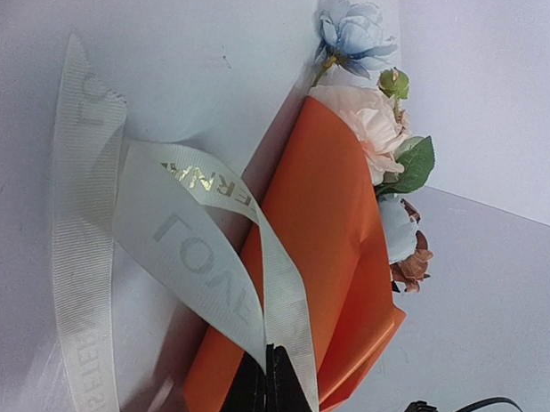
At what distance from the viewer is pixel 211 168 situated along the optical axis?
119 mm

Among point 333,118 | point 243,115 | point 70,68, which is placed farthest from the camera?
point 333,118

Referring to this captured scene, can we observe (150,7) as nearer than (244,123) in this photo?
Yes

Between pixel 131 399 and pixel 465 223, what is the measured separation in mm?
859

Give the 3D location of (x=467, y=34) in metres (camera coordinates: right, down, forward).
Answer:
(0.311, -0.273, 0.364)

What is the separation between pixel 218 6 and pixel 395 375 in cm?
78.1

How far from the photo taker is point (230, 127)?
13.5 cm

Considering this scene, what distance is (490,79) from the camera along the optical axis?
16.13 inches

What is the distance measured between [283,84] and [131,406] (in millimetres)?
193

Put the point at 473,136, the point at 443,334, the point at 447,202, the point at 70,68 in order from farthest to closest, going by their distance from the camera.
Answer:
1. the point at 447,202
2. the point at 443,334
3. the point at 473,136
4. the point at 70,68

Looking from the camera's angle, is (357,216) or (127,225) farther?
(357,216)

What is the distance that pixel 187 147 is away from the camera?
110mm

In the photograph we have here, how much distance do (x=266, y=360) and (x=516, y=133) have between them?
2.165 feet

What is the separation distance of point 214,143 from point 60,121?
2.74 inches

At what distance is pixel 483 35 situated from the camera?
0.348 meters

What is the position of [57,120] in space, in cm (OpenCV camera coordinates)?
(-6.0, -2.4, 6.7)

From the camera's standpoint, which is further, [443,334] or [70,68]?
[443,334]

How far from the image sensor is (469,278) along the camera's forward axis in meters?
0.663

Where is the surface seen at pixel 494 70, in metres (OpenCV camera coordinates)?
(0.379, -0.230, 0.391)

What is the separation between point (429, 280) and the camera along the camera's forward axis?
700 mm

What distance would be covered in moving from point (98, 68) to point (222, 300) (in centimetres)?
7.6

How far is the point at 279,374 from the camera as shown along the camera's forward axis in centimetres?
7.3

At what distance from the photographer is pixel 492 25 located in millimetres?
323
